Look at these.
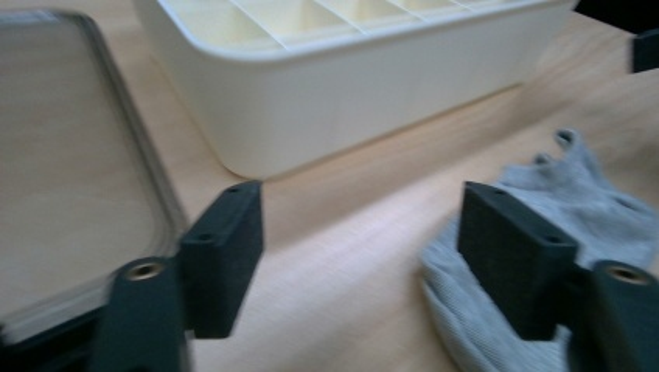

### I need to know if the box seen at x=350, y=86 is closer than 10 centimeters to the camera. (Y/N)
N

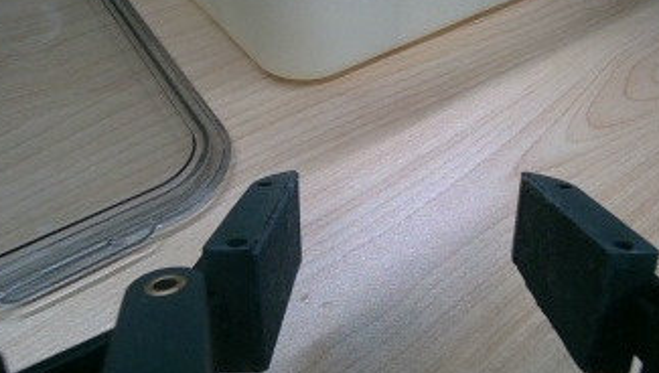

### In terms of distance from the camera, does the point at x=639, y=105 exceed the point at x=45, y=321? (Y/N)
Y

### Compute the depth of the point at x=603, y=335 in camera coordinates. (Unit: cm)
6.7

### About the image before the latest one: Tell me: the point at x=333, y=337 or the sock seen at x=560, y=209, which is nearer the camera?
point at x=333, y=337

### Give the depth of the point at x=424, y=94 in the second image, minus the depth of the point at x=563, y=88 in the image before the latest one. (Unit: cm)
-11.5

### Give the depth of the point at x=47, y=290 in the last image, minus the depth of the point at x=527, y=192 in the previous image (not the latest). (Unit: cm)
-6.4

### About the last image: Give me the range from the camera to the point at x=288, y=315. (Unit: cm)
12.5

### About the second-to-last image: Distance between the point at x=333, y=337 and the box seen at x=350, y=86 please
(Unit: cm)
11.4

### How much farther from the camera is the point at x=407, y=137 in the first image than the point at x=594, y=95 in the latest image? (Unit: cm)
4.5

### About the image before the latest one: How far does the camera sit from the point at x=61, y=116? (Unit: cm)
20.2

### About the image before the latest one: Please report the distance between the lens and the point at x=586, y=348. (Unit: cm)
6.2

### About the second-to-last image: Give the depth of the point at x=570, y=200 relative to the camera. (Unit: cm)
19.0

